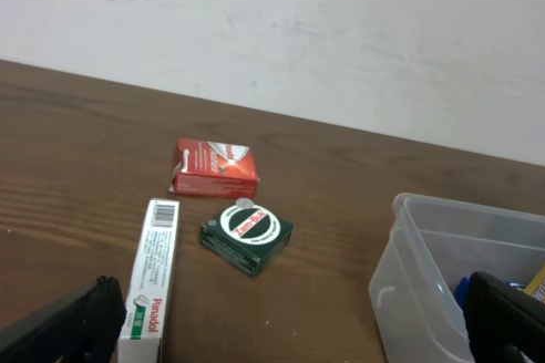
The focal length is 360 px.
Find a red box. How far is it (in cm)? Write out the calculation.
Position in the image: (214, 166)
Edges: (173, 165), (256, 172)
Size in pixels = sqrt((256 - 173)**2 + (172 - 165)**2) = 83 px
Physical size ~ 8.8 cm
Distance = focal length * physical size / size in pixels = 360 * 8.8 / 83 = 38.2 cm
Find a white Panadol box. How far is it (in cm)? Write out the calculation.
Position in the image: (151, 280)
Edges: (130, 279), (170, 286)
Size in pixels = sqrt((170 - 130)**2 + (286 - 279)**2) = 41 px
Physical size ~ 2.5 cm
Distance = focal length * physical size / size in pixels = 360 * 2.5 / 41 = 22.0 cm
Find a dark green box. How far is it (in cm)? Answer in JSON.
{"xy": [246, 235], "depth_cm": 31.9}
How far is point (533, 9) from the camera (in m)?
0.552
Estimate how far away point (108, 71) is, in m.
0.565
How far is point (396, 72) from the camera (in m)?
0.592
